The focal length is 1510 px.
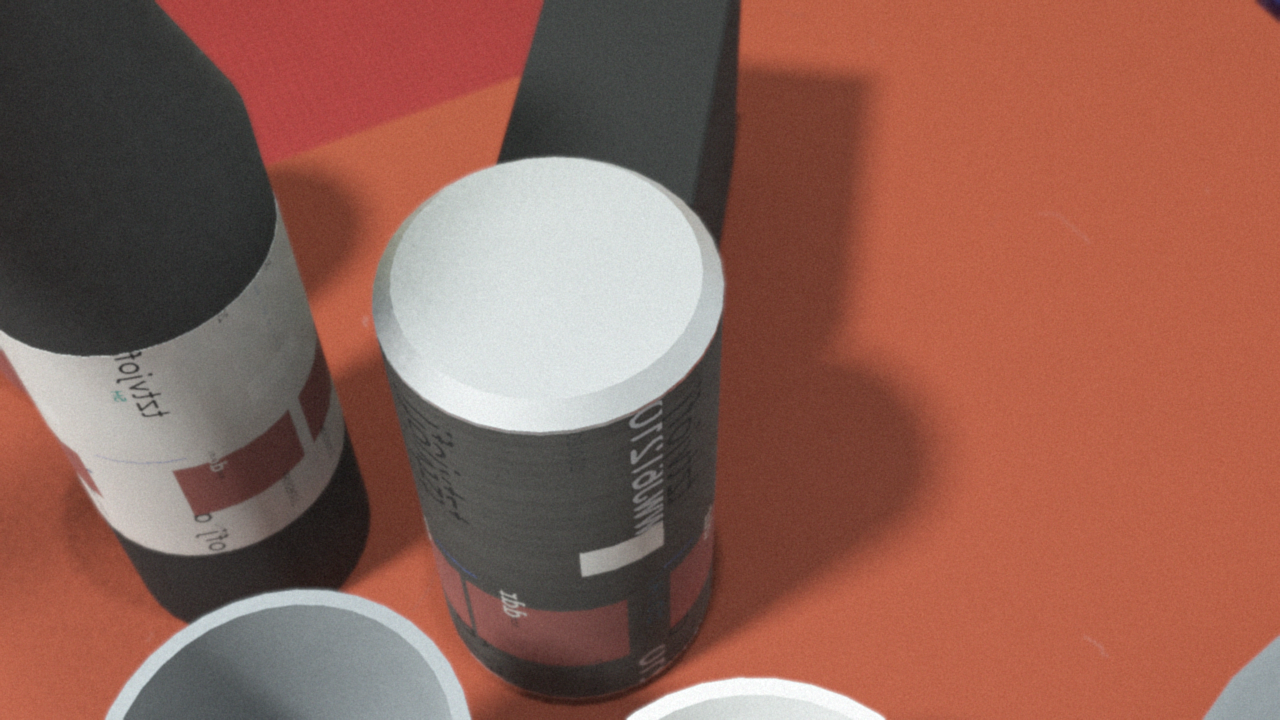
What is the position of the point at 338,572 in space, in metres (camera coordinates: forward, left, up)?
(0.373, 0.075, -0.053)

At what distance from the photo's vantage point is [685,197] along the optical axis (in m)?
0.333

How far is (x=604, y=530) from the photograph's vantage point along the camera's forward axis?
0.964ft

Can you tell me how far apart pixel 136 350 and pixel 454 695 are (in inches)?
3.43

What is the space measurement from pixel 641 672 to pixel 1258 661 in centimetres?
13.9

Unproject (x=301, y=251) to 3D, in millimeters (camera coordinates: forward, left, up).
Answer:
(444, 100, 32)

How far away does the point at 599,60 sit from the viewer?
14.17 inches

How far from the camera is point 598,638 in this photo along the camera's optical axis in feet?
1.084

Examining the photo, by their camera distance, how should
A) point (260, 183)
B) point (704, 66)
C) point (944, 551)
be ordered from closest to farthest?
point (260, 183) → point (704, 66) → point (944, 551)

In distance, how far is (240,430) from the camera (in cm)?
31.0

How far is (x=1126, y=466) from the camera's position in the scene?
39.5cm

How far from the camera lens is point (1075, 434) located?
40.1cm

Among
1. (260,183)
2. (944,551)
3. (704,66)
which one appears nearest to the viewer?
(260,183)

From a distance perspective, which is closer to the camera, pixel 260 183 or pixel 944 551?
pixel 260 183

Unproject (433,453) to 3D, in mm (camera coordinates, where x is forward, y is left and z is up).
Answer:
(284, 39, -18)

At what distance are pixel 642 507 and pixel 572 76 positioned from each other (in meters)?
0.116

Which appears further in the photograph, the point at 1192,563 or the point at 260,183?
the point at 1192,563

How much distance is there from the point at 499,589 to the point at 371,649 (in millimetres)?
42

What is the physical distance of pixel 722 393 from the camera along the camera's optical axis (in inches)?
16.20

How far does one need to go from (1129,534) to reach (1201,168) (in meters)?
0.135

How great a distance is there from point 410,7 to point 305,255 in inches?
60.40

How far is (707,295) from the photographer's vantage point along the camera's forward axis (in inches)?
10.91

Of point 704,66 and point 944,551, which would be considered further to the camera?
point 944,551
